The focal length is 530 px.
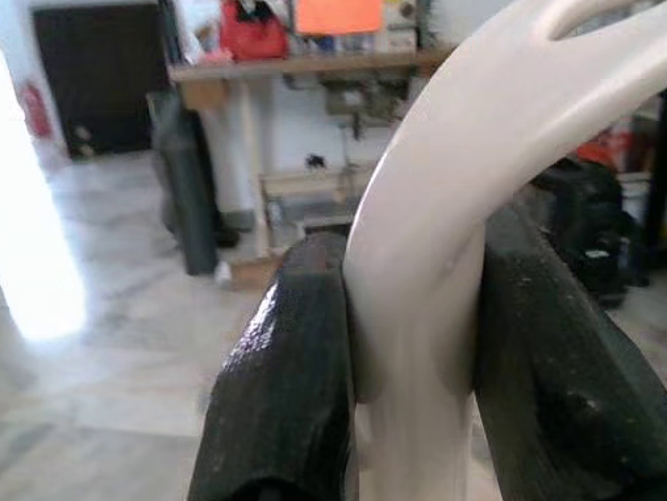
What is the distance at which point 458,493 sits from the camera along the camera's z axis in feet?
0.384

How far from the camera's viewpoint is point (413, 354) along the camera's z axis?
74 millimetres

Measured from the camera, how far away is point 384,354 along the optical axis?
75 millimetres

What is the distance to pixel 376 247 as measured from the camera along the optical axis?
0.068m

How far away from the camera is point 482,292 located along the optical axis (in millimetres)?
73

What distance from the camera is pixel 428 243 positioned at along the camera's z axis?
64 mm

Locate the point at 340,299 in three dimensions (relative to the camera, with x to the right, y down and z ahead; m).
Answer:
(0.001, 0.006, 0.071)

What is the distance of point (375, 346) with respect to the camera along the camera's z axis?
0.245 ft

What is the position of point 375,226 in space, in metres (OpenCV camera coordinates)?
(0.005, -0.003, 0.069)

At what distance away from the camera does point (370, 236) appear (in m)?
0.069

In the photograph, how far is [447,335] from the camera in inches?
2.86

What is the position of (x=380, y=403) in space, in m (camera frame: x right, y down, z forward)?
(0.007, 0.024, 0.082)
